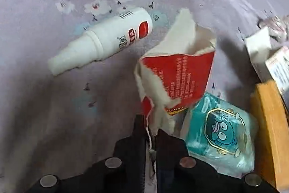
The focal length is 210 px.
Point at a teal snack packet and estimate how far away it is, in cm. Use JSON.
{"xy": [223, 136], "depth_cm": 15.8}
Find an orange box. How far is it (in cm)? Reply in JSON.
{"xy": [274, 132], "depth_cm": 15.4}
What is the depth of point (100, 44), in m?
0.167
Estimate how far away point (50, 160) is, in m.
0.128
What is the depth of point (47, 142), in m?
0.134
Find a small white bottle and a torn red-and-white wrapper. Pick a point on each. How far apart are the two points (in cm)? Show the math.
Small white bottle: pixel (104, 42), depth ≈ 16.8 cm
Torn red-and-white wrapper: pixel (179, 71), depth ≈ 10.6 cm
Gap in the image plane ≈ 5.7 cm
Depth gap = 16.8 - 10.6 = 6.2 cm
Distance = √(gap in the image plane² + depth gap²) = √(5.7² + 6.2²) = 8.4 cm
